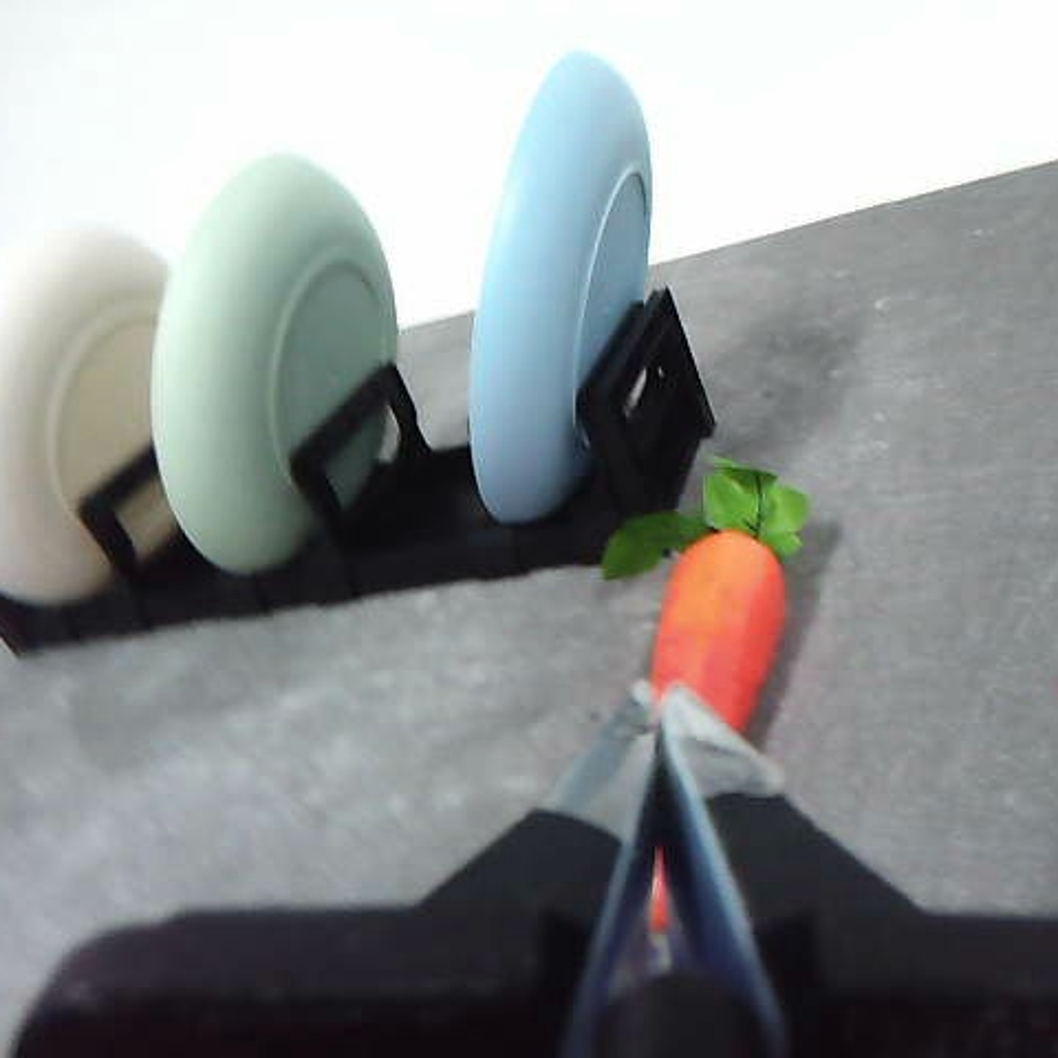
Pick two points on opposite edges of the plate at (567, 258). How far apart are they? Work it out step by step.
Physical size ≈ 17.7 cm
Edges: (503, 521), (615, 74)
Size in pixels = √((615 − 503)² + (521 − 74)²) = 461 px
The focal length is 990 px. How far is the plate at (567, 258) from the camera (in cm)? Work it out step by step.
Distance = focal length × physical size ÷ size in pixels = 990 × 17.7 ÷ 461 = 38.0 cm
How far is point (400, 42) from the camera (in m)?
0.73
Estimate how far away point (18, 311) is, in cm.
45.2
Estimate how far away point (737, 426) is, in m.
0.51
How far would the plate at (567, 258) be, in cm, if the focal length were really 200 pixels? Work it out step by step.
Distance = focal length × physical size ÷ size in pixels = 200 × 17.7 ÷ 461 = 7.7 cm
